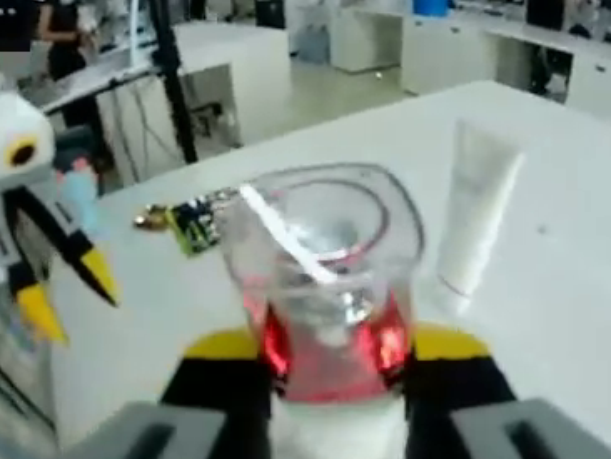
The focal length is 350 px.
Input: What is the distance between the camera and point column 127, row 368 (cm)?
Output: 29.5
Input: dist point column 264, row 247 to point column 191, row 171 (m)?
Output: 0.566
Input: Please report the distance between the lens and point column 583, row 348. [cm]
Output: 24.5
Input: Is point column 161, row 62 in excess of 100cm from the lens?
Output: No
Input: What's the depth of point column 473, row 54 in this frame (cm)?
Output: 212.9
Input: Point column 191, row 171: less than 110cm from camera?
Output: Yes
